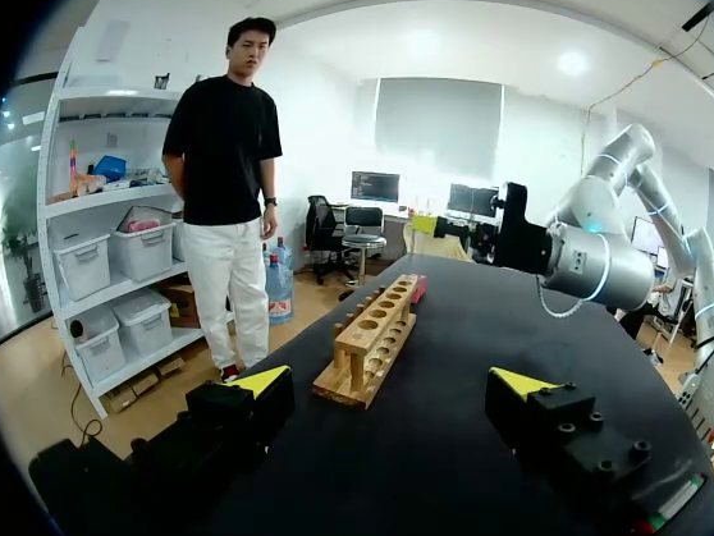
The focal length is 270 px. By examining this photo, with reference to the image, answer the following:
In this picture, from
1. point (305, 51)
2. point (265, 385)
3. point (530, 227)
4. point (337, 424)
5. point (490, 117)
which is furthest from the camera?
point (490, 117)

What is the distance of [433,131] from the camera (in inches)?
101.37

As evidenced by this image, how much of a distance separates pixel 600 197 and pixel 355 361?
0.422m

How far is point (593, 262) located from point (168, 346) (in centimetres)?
171.3

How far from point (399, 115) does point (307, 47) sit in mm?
1318

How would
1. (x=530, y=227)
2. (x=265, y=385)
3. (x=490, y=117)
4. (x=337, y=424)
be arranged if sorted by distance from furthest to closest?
(x=490, y=117), (x=530, y=227), (x=337, y=424), (x=265, y=385)

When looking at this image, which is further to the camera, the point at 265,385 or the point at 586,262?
the point at 586,262

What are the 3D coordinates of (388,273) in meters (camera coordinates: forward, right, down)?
(0.757, 0.088, 0.014)

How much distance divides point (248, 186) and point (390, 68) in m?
2.402

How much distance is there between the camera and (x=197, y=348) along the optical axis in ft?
4.774

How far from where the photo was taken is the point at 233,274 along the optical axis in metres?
1.128

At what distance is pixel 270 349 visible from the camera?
5.164 feet

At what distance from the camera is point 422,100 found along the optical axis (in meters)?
2.522

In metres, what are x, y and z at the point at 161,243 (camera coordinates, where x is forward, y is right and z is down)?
(1.036, -0.937, -0.118)

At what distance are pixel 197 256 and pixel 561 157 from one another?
3063 mm

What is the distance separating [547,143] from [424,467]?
2.970 meters

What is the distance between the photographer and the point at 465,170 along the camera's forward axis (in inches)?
99.67

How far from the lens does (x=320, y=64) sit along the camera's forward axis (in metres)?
2.239

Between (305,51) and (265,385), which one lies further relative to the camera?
(305,51)

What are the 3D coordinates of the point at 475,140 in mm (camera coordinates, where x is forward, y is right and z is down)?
(2383, 1193, -1349)

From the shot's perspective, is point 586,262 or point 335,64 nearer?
point 586,262

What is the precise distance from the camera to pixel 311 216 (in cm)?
258.0

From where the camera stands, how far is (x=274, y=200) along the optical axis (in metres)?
1.176
